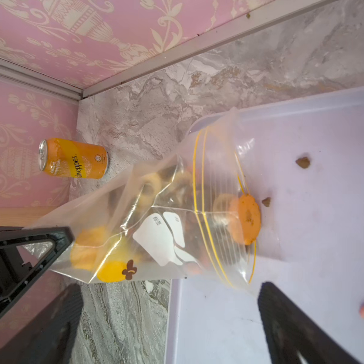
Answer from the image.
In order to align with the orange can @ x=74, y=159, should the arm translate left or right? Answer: left
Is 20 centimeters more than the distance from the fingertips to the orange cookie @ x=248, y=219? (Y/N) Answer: Y
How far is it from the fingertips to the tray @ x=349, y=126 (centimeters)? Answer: 17.2 centimeters
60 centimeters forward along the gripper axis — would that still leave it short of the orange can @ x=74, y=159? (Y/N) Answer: N
